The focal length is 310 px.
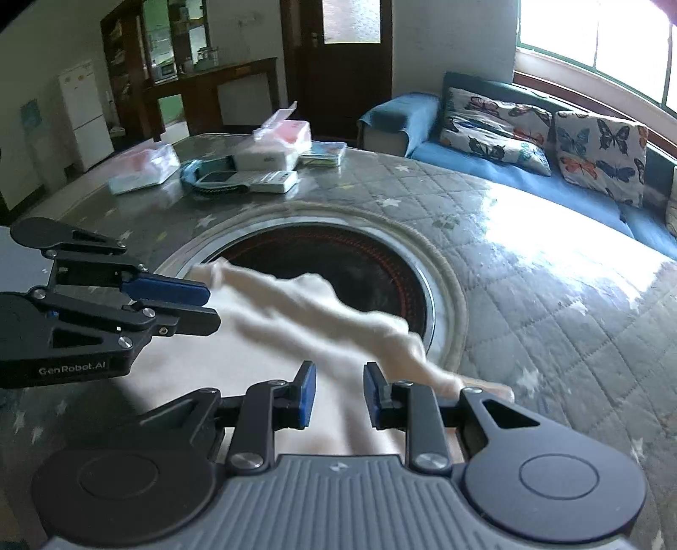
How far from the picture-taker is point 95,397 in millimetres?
186

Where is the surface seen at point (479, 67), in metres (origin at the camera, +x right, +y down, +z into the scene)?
(0.830, -1.349, 1.364)

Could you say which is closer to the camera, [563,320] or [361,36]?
[563,320]

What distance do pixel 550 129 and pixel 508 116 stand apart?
26.2 cm

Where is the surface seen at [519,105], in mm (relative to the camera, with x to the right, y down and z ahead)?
(979, -1026, 1275)

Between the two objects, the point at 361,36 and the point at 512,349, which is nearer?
the point at 512,349

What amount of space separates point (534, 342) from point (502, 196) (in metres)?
0.256

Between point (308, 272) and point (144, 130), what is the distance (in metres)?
4.290

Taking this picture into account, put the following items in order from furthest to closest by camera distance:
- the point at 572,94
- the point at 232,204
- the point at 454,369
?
the point at 572,94 → the point at 232,204 → the point at 454,369

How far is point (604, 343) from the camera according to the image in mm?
213

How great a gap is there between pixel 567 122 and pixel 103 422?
1.987 meters

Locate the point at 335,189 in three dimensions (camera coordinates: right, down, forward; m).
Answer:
(-0.006, -0.138, 0.401)

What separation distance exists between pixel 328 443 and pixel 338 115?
8.236 ft

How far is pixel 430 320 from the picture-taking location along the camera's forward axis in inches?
9.82

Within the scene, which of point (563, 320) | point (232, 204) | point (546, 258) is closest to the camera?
point (563, 320)

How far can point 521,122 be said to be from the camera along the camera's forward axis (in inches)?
50.74

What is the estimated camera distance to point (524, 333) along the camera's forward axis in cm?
23.1

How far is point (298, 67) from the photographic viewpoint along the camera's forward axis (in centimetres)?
200.7

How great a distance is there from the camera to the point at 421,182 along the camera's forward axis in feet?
1.355

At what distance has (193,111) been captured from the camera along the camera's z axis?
7.957ft

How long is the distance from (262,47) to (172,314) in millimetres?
2659

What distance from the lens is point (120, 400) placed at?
7.32 inches

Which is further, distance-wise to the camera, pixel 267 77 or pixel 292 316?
pixel 267 77
